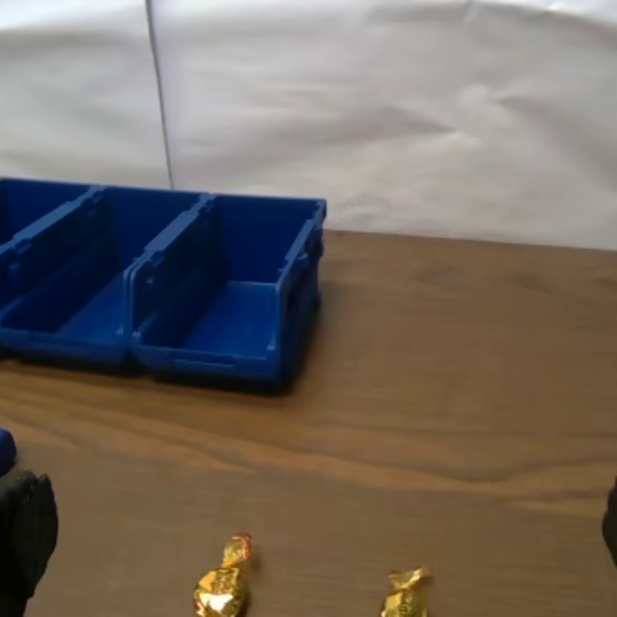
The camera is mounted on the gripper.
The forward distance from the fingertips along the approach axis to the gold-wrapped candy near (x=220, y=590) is 94 millimetres.
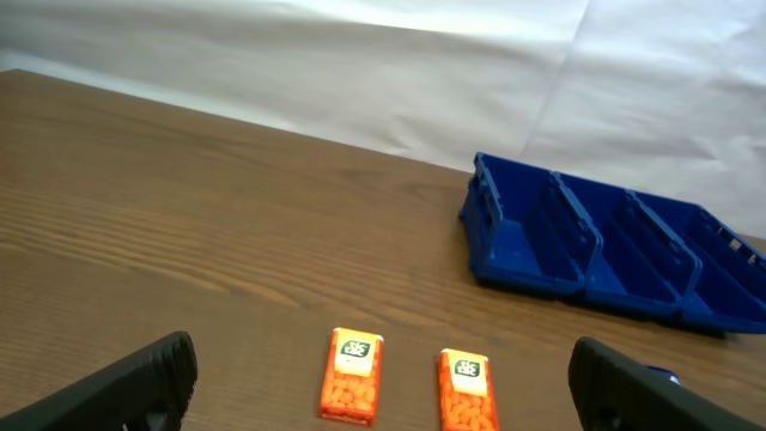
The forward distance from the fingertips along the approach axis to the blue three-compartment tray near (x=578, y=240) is 264 millimetres.
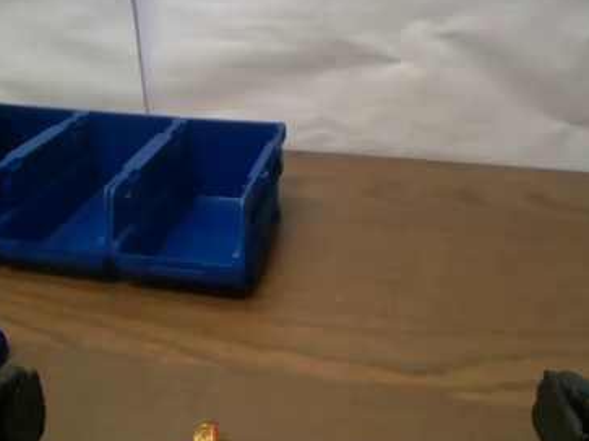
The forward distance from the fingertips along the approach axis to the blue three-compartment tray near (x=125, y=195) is 261 millimetres.
